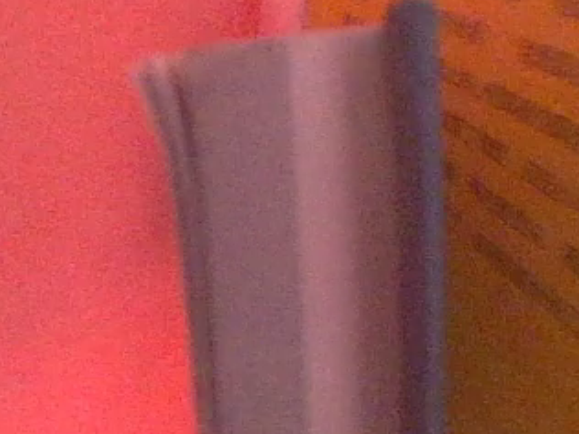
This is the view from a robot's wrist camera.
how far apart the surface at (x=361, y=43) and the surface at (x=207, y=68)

0.012 m

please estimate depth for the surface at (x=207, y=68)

0.054 m

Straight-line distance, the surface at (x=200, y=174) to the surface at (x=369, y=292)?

0.015 m

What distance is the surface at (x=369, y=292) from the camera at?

0.055 m

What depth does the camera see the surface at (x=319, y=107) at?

0.054 m

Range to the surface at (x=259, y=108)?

0.054 m

